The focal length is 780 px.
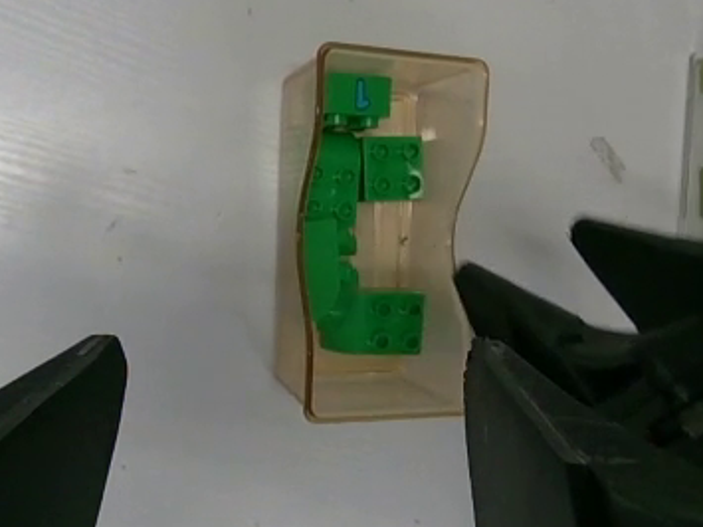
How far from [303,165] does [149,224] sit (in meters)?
0.079

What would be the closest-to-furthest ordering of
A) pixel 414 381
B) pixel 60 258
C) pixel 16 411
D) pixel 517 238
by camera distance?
pixel 16 411
pixel 60 258
pixel 414 381
pixel 517 238

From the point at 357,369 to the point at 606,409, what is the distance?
0.200m

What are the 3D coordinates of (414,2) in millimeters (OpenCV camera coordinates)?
(32, -134, 403)

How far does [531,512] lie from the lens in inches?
3.63

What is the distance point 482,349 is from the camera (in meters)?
0.134

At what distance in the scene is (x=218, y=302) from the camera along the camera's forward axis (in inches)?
14.82

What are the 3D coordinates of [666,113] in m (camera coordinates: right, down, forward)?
(0.184, -0.088, 0.465)

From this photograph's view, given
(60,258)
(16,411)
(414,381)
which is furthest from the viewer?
(414,381)

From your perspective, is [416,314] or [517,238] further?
[517,238]

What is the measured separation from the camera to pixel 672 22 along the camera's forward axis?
1.517 feet

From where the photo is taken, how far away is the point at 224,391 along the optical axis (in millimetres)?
381

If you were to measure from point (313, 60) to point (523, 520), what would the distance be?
299 mm

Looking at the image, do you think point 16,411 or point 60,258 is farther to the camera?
point 60,258

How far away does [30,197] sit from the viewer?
0.342 m

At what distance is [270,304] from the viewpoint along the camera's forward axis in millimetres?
386

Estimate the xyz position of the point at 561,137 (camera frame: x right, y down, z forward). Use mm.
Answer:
(116, -70, 440)

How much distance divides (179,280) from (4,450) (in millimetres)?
278

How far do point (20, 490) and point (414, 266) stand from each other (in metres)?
0.324

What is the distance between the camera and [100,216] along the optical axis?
0.354 meters

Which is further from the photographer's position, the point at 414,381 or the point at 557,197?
the point at 557,197

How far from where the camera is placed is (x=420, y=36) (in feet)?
1.329

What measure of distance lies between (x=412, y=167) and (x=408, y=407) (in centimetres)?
11.6
